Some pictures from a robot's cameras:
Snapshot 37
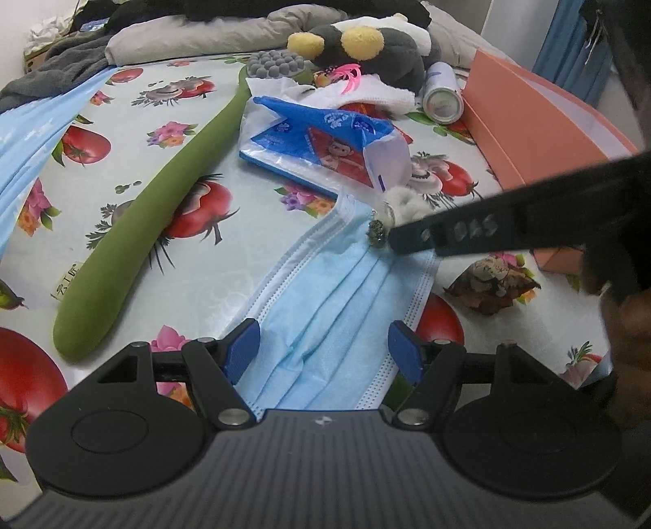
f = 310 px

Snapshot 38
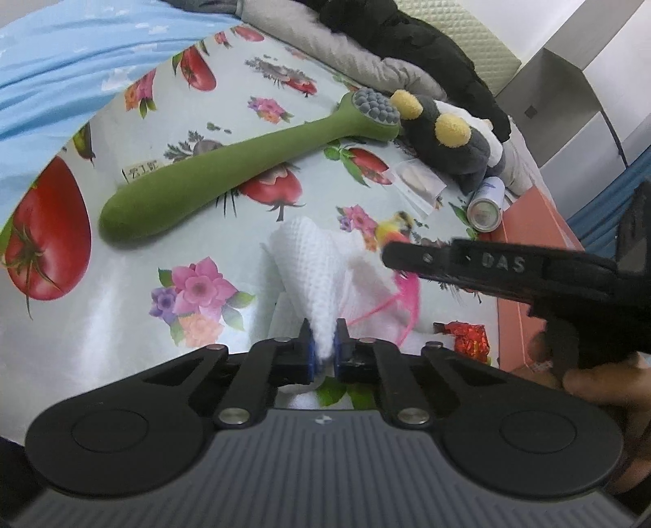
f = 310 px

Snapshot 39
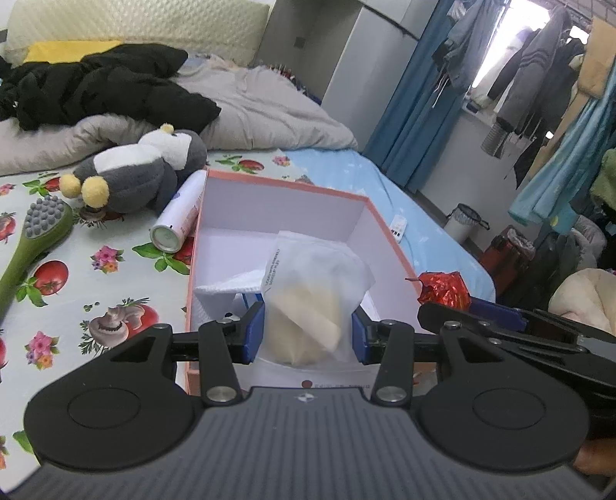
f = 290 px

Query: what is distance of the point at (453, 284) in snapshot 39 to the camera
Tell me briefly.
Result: It's about 0.190m away.
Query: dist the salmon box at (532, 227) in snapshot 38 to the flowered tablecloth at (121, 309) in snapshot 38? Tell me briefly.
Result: It's about 0.497m.
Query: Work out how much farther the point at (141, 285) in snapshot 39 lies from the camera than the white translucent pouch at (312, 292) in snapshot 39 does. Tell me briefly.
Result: The point at (141, 285) in snapshot 39 is farther by 0.239m.
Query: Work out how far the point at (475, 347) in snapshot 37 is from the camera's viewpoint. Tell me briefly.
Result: 0.181m, roughly.
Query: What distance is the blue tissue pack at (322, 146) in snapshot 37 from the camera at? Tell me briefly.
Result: Somewhere near 0.247m.
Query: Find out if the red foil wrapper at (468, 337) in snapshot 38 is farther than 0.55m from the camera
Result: No
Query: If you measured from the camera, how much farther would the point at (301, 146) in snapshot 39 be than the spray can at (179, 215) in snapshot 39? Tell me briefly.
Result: 0.472m farther.
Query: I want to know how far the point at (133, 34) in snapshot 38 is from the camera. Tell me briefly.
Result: Close to 0.283m.
